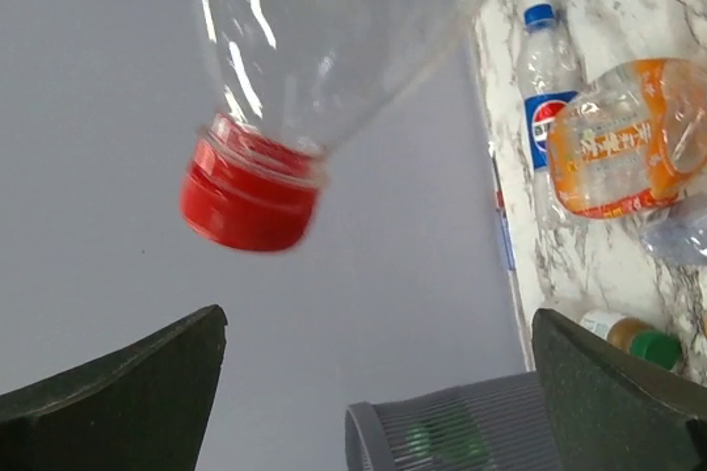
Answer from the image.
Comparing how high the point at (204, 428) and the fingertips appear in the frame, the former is lower.
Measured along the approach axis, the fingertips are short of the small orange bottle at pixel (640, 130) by 0.265 m.
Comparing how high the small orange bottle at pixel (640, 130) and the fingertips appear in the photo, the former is higher.
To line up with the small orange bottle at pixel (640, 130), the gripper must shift right.
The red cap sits 0.056 m from the gripper's fingertips.
